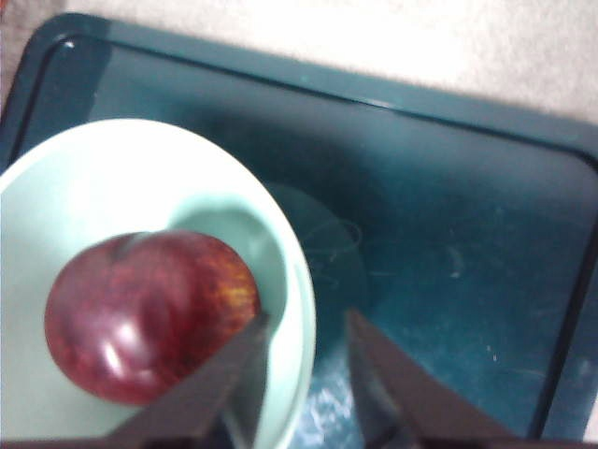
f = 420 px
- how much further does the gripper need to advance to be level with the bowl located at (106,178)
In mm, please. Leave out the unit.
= 30
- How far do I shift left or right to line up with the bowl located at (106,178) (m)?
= 0.066 to the left
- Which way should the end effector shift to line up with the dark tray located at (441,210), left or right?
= right
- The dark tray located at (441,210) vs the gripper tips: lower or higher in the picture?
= higher
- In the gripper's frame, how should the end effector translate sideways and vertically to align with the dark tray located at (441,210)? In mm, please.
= 48 to the right / 21 up
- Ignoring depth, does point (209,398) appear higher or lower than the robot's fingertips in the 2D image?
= lower
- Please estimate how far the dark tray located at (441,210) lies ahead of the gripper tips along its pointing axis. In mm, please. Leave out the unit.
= 40
